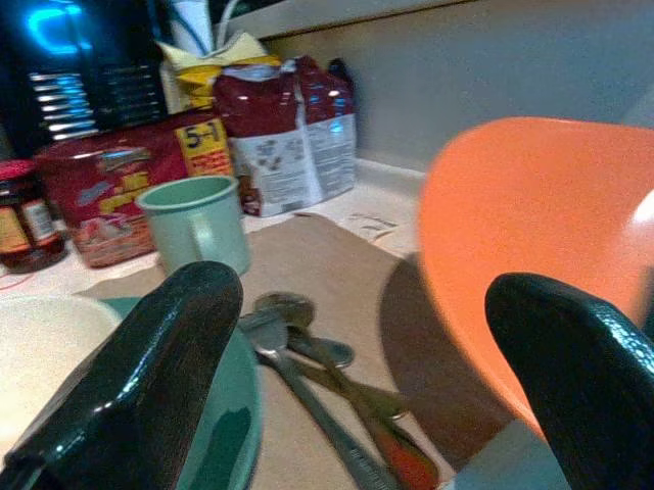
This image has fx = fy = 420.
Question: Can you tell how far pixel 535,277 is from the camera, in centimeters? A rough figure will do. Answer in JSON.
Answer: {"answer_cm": 9}

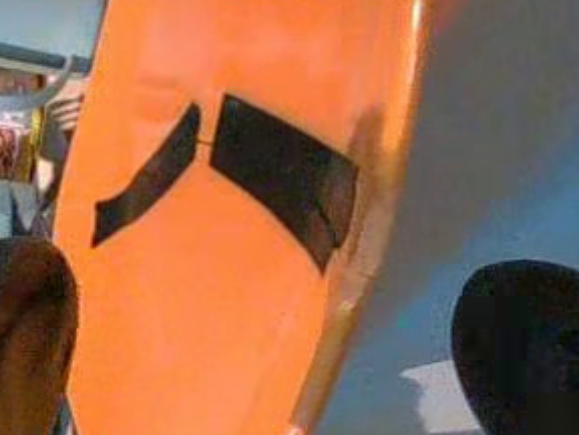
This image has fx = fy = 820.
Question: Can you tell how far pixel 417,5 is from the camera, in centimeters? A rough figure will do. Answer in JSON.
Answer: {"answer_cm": 9}

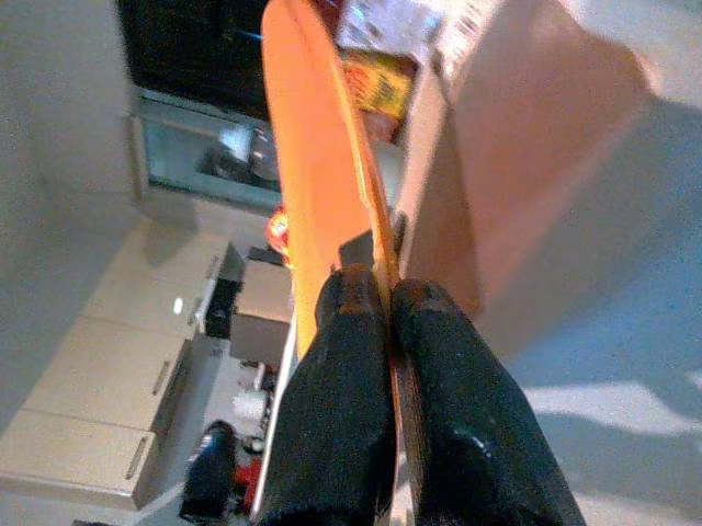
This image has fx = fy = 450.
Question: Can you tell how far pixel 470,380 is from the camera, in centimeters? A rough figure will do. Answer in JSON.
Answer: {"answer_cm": 6}

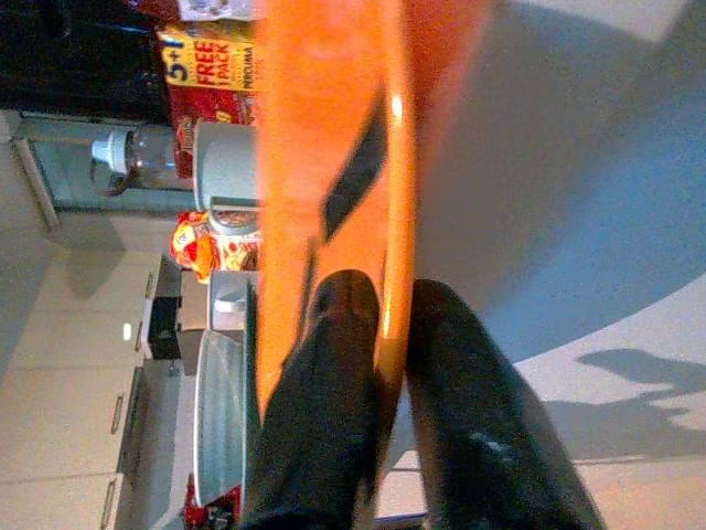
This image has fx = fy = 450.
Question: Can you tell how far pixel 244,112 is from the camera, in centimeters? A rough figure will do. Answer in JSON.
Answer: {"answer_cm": 47}

